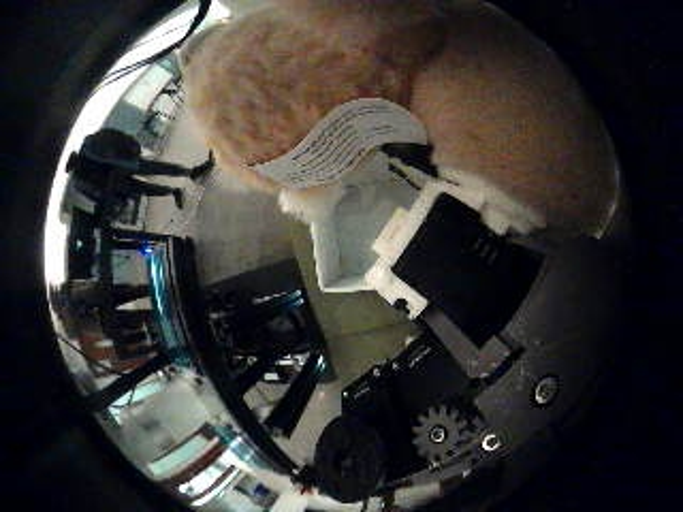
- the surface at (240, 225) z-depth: 109.1 centimetres
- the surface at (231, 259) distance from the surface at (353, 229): 110.5 centimetres
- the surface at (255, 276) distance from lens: 60.7 centimetres
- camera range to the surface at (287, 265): 58.2 centimetres
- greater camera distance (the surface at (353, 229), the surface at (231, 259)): the surface at (231, 259)
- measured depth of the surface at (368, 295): 39.6 centimetres
